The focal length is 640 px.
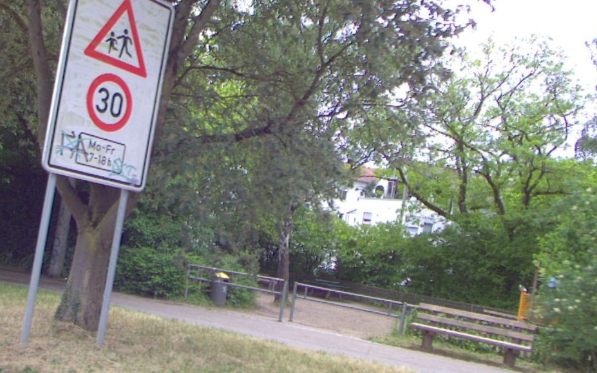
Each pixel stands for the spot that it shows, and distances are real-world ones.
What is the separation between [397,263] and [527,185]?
9723mm

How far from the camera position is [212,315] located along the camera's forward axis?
549 inches

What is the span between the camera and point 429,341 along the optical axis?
43.3 feet

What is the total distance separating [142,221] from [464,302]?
18557mm

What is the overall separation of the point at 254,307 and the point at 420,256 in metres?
14.4

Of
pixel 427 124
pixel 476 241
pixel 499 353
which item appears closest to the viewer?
pixel 427 124

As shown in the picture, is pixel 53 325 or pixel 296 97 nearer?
pixel 53 325

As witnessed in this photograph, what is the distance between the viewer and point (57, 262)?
660 inches

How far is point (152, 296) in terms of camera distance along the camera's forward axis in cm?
1582

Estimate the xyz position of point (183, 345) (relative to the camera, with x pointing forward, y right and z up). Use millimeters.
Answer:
(8180, -1523, -2019)

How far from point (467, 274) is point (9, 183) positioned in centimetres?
2005

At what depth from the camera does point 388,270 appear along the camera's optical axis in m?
36.0

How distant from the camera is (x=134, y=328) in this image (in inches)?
366

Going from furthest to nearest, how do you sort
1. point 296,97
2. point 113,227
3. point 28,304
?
point 28,304 → point 296,97 → point 113,227

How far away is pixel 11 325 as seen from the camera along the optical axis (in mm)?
7311

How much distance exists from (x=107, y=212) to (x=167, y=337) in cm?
222

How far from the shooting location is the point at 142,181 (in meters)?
6.75

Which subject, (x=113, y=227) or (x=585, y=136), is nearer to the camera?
(x=113, y=227)

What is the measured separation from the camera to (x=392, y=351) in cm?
1241

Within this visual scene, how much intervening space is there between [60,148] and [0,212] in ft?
48.4

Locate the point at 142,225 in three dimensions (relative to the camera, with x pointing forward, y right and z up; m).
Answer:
(16.52, -4.17, -0.98)

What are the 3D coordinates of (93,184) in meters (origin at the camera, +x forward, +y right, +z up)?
(6.36, -2.12, 0.03)

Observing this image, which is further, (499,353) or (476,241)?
(476,241)
